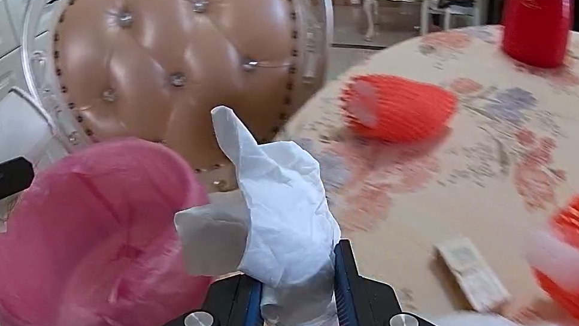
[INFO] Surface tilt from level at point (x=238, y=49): 77 degrees
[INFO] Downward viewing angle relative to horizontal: 38 degrees
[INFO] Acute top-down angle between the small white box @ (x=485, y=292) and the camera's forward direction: 10 degrees
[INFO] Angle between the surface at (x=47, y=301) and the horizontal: 86 degrees
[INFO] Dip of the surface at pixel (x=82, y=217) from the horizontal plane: 88 degrees
